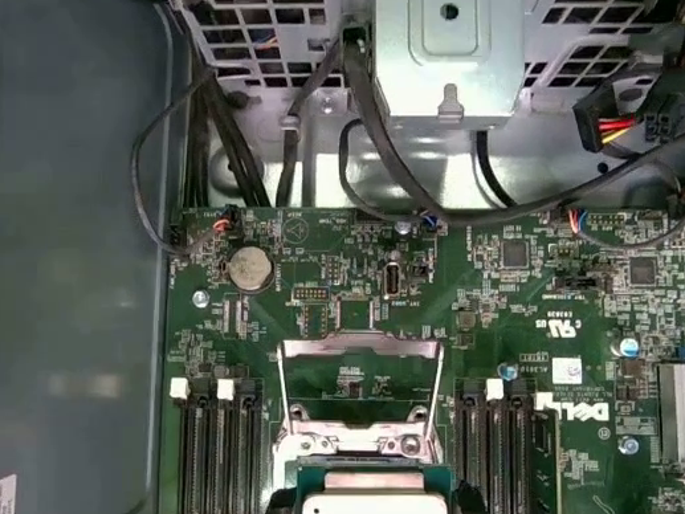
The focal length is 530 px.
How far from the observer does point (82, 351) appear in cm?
17.5

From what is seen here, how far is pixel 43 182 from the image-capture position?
0.503ft

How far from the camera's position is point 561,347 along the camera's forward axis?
23.8cm

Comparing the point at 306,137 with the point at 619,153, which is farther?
the point at 306,137

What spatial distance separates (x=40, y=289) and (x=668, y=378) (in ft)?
0.816

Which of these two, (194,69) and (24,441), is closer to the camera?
(24,441)

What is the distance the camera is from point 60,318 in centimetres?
16.1

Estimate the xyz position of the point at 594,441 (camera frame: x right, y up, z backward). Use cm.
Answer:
(11.3, -8.3, -23.1)

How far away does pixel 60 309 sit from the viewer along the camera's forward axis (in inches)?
6.36

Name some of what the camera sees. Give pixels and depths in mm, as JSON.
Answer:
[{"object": "drive cage", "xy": [453, 13], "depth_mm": 178}]

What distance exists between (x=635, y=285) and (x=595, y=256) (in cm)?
2.2

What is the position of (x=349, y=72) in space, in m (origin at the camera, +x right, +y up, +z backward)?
(0.002, 0.065, -0.188)

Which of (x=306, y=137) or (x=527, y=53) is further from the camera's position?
(x=306, y=137)

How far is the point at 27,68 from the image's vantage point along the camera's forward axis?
14.6 centimetres

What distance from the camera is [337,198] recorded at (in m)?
0.267

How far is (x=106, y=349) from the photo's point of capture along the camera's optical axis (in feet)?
0.627

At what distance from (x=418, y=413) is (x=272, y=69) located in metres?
0.173

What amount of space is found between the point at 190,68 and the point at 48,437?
18.3 cm
